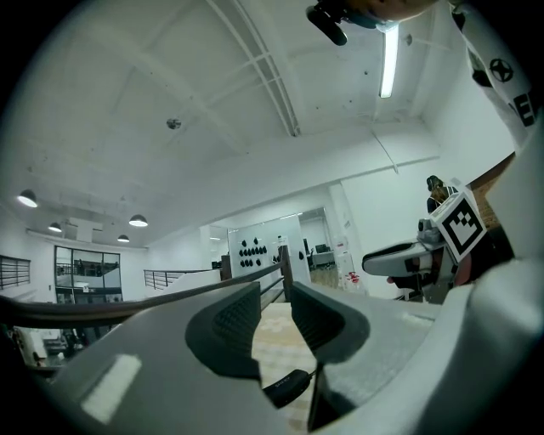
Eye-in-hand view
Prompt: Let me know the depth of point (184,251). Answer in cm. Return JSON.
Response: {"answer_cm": 347.9}

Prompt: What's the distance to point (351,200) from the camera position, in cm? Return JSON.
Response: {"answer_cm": 187.5}

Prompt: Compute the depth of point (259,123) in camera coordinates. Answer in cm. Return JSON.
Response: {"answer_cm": 222.5}

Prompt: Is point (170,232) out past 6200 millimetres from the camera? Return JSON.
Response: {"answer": false}

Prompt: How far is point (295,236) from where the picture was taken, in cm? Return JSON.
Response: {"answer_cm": 406.1}

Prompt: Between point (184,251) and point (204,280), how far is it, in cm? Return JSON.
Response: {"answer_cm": 204.9}

